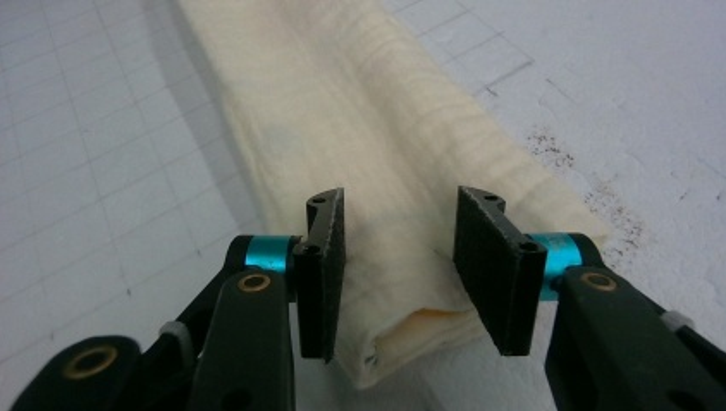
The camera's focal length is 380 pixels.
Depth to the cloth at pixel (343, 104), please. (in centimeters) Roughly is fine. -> 15 centimeters
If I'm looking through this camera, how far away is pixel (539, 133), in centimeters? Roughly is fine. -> 13 centimeters
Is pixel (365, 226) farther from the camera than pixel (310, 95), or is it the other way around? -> pixel (310, 95)
